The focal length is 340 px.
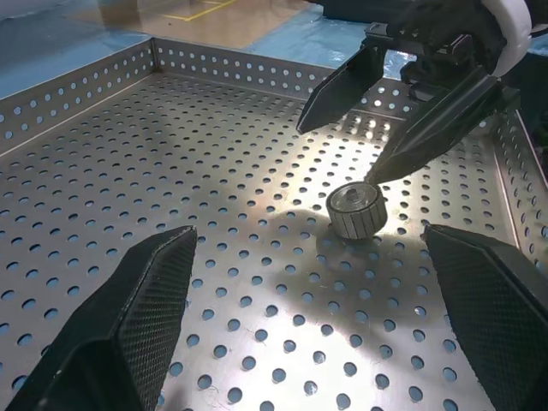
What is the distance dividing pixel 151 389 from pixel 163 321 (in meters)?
0.014

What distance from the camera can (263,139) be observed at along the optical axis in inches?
12.05

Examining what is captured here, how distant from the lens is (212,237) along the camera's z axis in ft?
0.698

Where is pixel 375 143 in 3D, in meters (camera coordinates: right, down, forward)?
(0.092, -0.058, 0.308)

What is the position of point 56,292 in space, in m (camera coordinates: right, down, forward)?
(-0.117, 0.046, 0.179)

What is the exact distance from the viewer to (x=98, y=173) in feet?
0.842

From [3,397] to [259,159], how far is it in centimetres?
21.1

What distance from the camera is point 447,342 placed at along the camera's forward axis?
0.167 m

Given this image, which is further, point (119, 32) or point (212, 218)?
point (119, 32)

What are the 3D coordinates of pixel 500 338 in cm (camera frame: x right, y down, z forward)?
(4.6, 2.7, 6.8)

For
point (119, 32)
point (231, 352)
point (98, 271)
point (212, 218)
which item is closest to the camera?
point (231, 352)

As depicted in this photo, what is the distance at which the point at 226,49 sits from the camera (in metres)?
0.375

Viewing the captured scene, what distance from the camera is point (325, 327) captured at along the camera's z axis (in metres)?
0.172

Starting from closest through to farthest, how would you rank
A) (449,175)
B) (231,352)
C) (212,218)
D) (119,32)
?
(231,352) → (212,218) → (449,175) → (119,32)

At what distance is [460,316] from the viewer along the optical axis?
8.3 centimetres

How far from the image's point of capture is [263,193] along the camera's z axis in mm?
248

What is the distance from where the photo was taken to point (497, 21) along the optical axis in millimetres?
170

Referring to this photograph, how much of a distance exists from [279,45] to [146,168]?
0.350 m

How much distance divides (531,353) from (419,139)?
0.382ft

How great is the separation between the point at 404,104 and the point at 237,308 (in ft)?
0.890

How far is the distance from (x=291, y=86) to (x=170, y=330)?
33.4cm

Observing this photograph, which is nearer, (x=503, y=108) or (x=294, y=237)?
(x=503, y=108)
